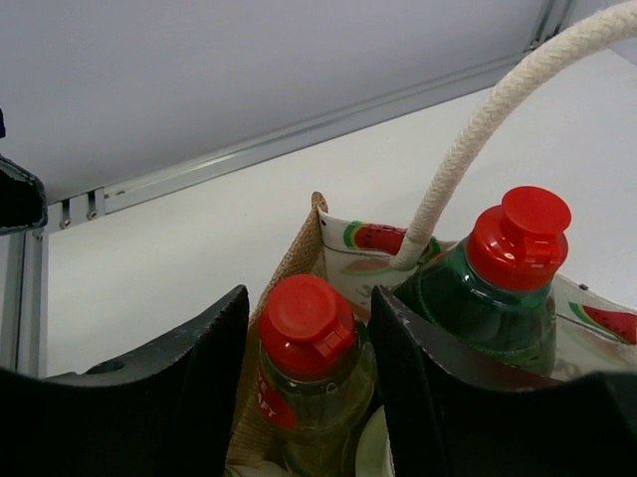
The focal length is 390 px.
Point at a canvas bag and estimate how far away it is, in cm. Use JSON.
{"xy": [356, 255], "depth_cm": 20.5}
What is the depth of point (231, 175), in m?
0.423
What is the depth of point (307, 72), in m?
0.464
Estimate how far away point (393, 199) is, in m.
0.387
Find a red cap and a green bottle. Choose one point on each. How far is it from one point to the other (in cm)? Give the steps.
Red cap: pixel (519, 245), depth ≈ 12.1 cm
Green bottle: pixel (485, 290), depth ≈ 13.6 cm
Offset in the image plane ≈ 1.6 cm
Depth offset = 13.6 - 12.1 = 1.5 cm
Distance = sqrt(offset in the image plane^2 + depth offset^2) = sqrt(1.6^2 + 1.5^2) = 2.2 cm
